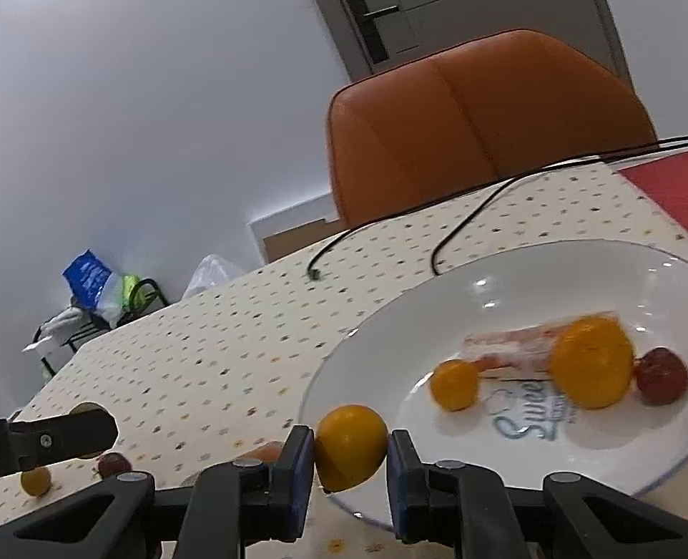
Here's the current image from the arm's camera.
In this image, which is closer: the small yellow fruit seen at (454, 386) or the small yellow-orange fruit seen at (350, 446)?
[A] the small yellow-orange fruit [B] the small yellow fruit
A
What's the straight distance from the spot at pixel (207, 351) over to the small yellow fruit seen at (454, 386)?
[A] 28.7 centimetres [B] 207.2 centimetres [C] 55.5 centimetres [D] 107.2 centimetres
A
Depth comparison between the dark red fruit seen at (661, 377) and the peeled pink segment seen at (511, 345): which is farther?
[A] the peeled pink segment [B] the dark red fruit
A
